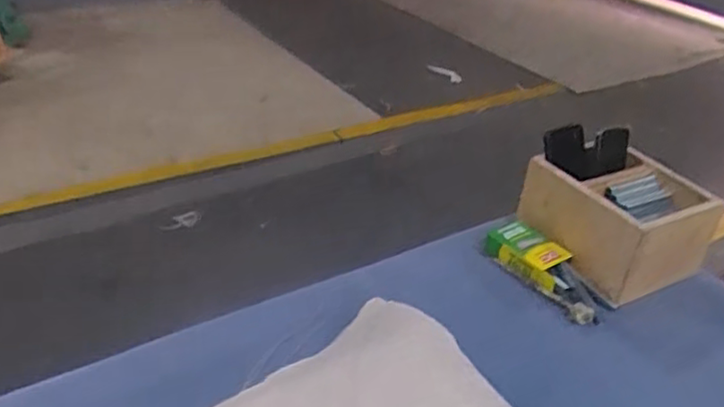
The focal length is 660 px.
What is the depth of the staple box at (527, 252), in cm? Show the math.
Edges: (486, 235), (570, 288)
True size ≈ 14.8 cm
Size in pixels = √((570 - 486)² + (288 - 235)²) = 99 px
Depth = focal length × true size / size in pixels = 660 × 14.8 / 99 = 98.7 cm
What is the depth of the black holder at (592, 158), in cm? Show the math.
Edges: (543, 149), (627, 155)
True size ≈ 12.8 cm
Size in pixels = √((627 - 543)² + (155 - 149)²) = 84 px
Depth = focal length × true size / size in pixels = 660 × 12.8 / 84 = 100.6 cm
